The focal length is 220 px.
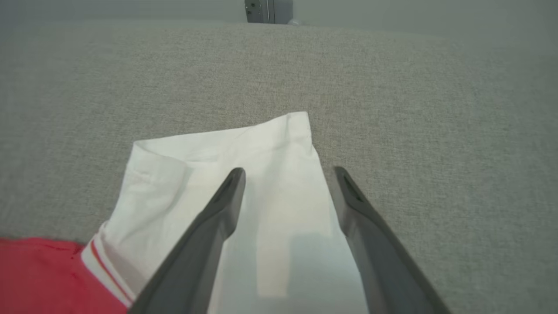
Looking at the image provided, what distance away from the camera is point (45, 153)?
13.5cm

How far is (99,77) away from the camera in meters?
0.159

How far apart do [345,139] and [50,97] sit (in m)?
0.216

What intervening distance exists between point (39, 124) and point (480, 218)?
0.956 ft

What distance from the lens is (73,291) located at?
4.18 inches

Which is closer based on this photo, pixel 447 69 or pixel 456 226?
pixel 456 226

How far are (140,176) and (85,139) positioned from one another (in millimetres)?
51

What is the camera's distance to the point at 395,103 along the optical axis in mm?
146

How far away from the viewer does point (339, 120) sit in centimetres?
14.1

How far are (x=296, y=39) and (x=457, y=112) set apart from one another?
12.9 centimetres

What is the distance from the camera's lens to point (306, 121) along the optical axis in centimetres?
14.0

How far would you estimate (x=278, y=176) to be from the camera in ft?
0.428

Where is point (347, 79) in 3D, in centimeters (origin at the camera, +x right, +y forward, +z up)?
(5.0, 15.4, 5.5)

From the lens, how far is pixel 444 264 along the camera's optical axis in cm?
11.0

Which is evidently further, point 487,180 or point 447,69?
point 447,69

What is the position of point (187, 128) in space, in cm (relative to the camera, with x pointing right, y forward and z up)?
(-5.9, 14.0, 1.8)

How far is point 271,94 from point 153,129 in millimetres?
82

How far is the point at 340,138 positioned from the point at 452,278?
0.095 meters

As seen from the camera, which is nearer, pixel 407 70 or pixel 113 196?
pixel 113 196

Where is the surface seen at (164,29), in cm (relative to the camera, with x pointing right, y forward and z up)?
(-9.9, 18.3, 11.0)

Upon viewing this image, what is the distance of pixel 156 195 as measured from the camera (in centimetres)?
12.5
